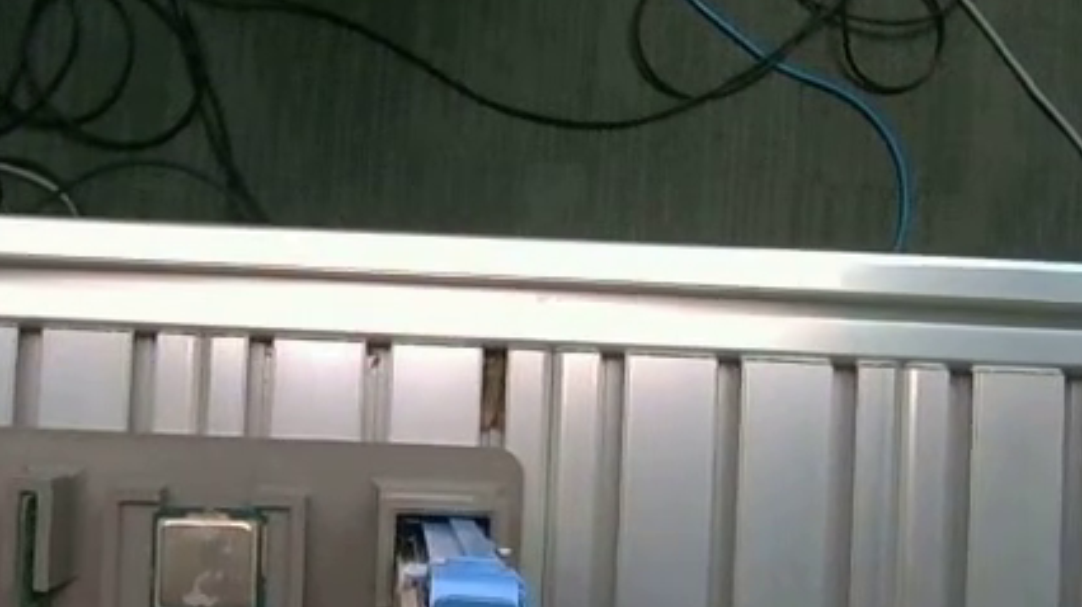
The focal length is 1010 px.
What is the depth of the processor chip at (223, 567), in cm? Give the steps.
Physical span ≈ 3.3 cm
Opposite edges: (156, 567), (260, 567)
Span in pixels = 260 - 156 = 104 px
Depth = focal length × physical span / span in pixels = 1010 × 3.3 / 104 = 32.0 cm
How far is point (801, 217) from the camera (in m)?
1.18
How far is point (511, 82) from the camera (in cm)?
118.3
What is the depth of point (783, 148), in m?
1.18
